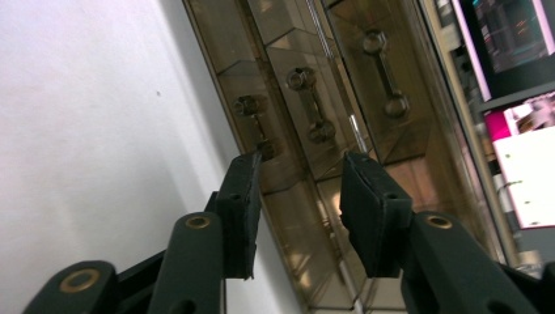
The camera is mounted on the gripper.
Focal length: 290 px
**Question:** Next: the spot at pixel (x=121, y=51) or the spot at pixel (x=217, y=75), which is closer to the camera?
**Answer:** spot at pixel (x=121, y=51)

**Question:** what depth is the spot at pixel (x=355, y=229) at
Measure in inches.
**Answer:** 3.4

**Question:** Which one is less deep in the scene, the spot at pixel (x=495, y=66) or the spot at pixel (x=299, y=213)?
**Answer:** spot at pixel (x=299, y=213)

